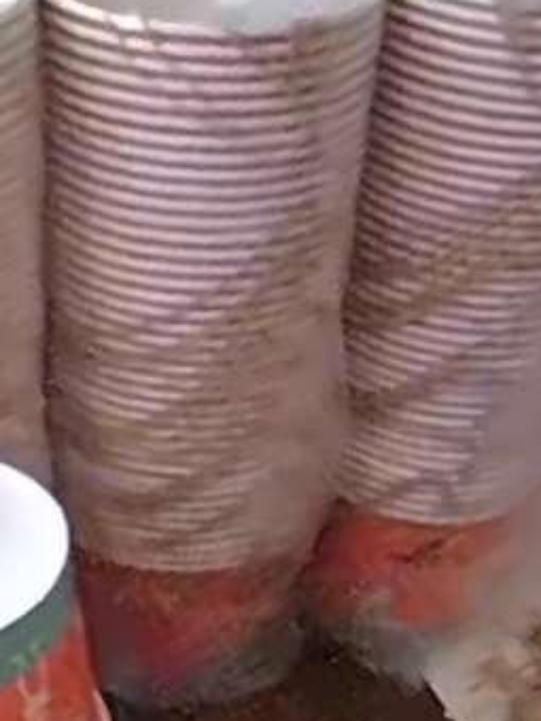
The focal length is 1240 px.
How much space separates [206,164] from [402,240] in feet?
0.490

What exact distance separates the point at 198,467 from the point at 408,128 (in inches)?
7.95

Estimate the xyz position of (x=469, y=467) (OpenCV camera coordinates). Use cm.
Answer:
(11.6, 6.3, 73.2)

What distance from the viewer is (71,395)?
639 millimetres

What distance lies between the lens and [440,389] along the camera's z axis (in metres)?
0.711

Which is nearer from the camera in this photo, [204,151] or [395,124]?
[204,151]

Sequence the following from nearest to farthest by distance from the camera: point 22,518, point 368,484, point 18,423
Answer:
point 22,518, point 18,423, point 368,484

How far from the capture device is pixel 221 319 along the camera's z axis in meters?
0.613

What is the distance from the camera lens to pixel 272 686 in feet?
2.475

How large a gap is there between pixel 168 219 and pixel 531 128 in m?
0.178

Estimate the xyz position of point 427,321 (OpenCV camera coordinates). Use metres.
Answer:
(0.085, -0.020, 0.692)

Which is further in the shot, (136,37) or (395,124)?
(395,124)

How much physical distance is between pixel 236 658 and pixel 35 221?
0.307 metres

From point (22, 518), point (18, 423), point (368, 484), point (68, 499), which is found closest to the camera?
point (22, 518)

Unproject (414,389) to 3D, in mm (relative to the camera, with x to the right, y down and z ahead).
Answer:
(82, 17, 715)

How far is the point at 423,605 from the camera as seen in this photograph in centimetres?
82.1

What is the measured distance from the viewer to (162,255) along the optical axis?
59.3 centimetres

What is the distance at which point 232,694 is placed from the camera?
742 mm

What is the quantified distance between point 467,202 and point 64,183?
8.11 inches

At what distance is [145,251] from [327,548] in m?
0.275

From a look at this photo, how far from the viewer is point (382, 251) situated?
67.9cm

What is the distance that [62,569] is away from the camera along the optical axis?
50.2 cm

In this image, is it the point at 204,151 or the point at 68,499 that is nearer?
the point at 204,151
